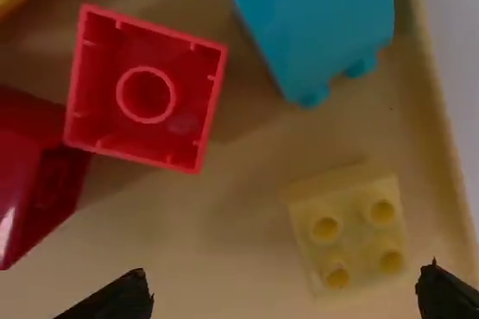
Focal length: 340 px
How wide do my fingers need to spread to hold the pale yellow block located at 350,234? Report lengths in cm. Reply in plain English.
From the image, the width of the pale yellow block located at 350,234 is estimated at 3.2 cm.
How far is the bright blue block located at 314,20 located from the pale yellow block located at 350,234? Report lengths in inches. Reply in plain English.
A straight line from the bright blue block located at 314,20 to the pale yellow block located at 350,234 would be 2.3 in long.
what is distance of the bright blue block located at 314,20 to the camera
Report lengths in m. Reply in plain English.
The camera is separated from the bright blue block located at 314,20 by 0.074 m.
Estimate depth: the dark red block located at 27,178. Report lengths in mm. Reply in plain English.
The estimated depth of the dark red block located at 27,178 from the camera is 73 mm.
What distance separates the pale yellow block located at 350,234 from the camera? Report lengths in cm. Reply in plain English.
From the lens, the pale yellow block located at 350,234 is about 9.9 cm away.
